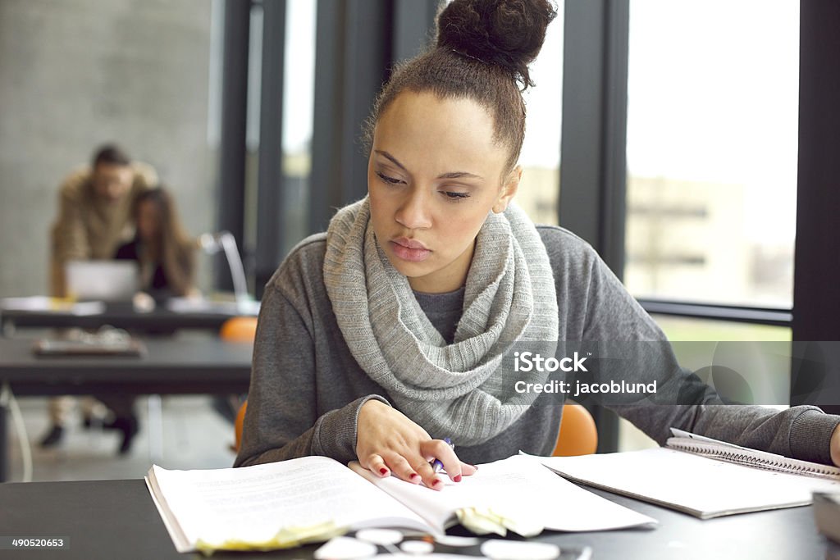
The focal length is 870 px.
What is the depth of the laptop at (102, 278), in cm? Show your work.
Opposite edges: (66, 280), (139, 280)
Physical span: about 37.8 cm
Apparent span = 139 - 66 = 73 px
Distance from the camera = focal length * physical span / apparent span = 870 * 37.8 / 73 = 450.5 cm
